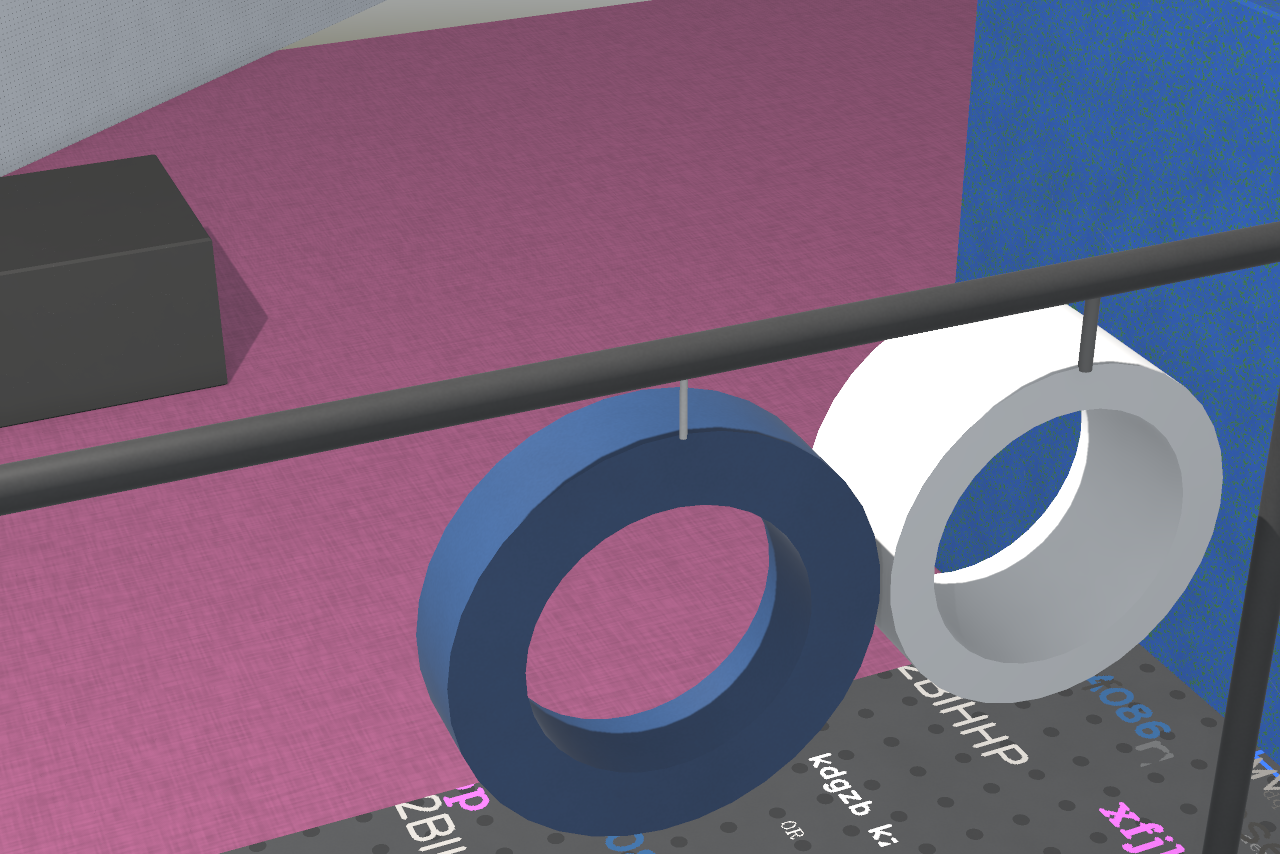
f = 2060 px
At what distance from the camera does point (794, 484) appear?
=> Looks like 49.4 centimetres.
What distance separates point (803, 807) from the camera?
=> About 81.0 centimetres.
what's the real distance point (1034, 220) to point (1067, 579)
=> Around 180.8 centimetres.
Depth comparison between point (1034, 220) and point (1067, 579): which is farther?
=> Point (1034, 220) is the more distant one.
